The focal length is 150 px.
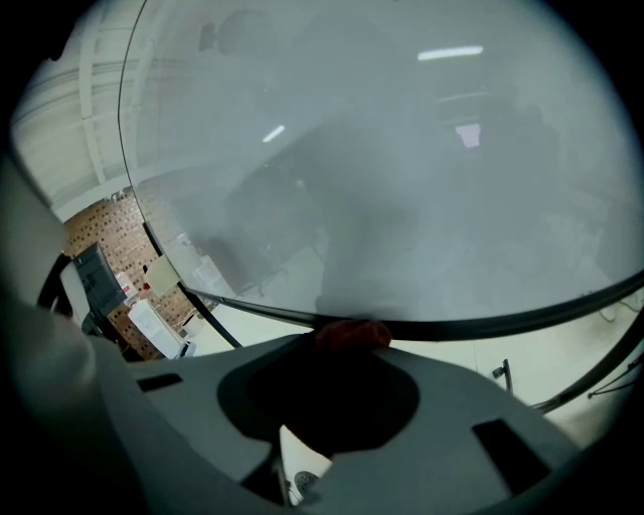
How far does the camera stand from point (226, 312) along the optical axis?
2.001 metres
